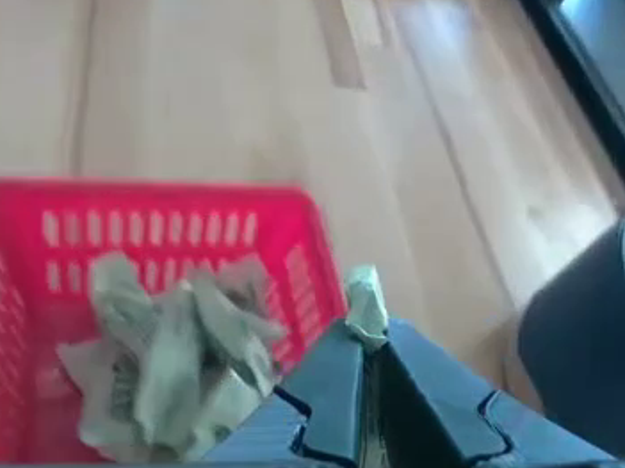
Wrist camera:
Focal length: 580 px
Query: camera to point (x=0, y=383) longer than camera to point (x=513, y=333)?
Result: No.
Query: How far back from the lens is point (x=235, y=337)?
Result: 0.186 m.
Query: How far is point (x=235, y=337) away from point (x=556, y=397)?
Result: 0.135 m.
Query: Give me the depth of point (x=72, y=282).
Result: 0.217 m.
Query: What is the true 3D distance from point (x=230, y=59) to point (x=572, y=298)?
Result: 0.230 m.
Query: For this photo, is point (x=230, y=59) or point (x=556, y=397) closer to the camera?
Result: Point (x=556, y=397).
